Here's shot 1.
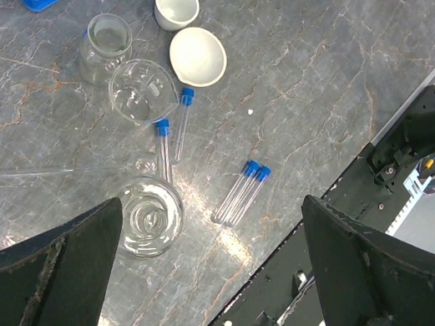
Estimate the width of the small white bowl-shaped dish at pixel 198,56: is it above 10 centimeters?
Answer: No
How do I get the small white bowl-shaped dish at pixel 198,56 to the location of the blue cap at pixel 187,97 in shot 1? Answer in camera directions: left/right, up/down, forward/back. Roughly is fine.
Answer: Left by 1 centimeter, down by 5 centimeters, forward by 0 centimeters
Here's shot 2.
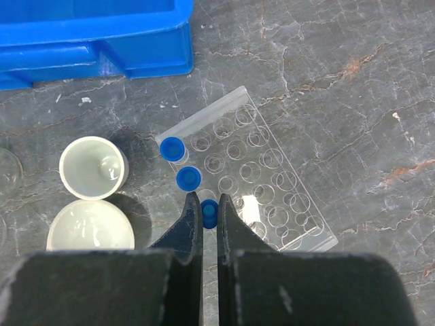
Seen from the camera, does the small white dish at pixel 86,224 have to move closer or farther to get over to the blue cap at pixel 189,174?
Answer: Closer
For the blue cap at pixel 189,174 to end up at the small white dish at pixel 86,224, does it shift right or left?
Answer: Left
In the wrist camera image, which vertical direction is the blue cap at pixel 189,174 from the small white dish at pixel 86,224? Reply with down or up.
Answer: Up
